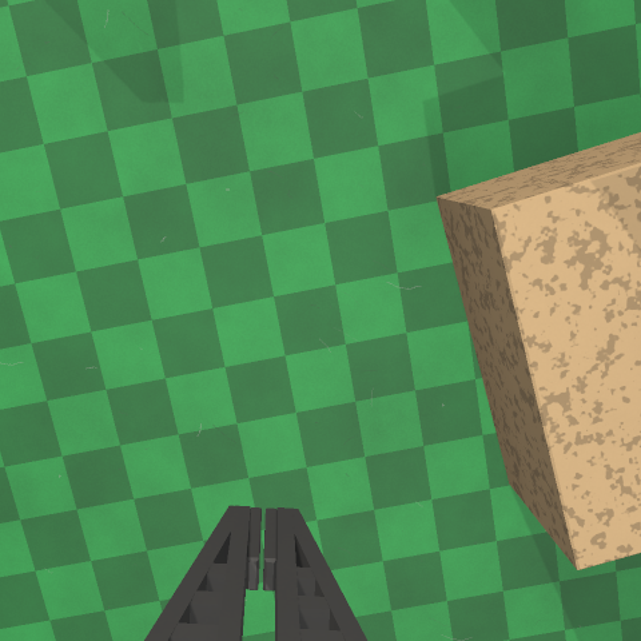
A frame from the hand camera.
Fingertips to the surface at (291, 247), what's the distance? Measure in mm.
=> It measures 179 mm.
